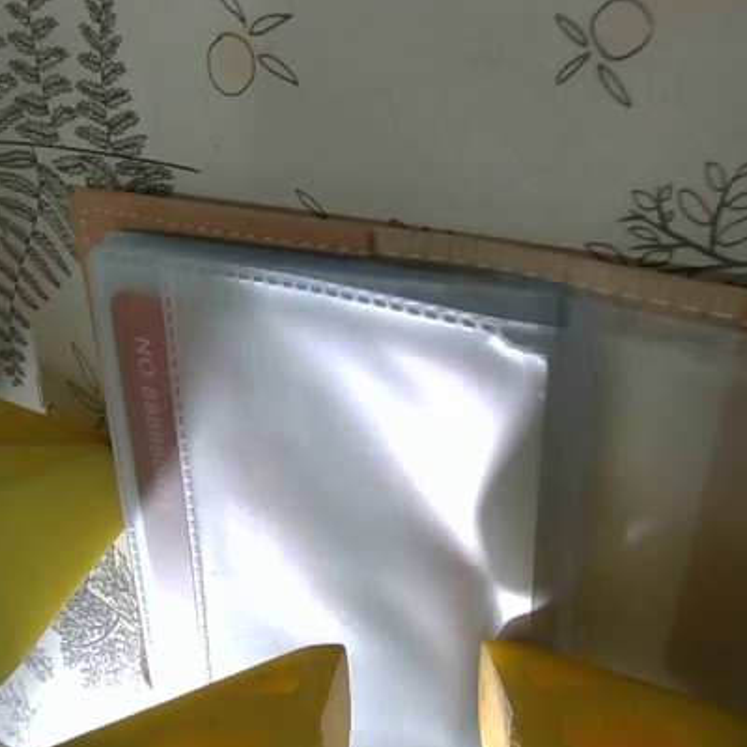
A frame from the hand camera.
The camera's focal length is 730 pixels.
Prompt: With a tolerance of 0.9 in, is the gripper pointed at the pinkish strip near x=152, y=495?
Response: no

Prompt: How far does the pinkish strip near x=152, y=495 lie from the point of view of this shot?
Response: approximately 4.9 in

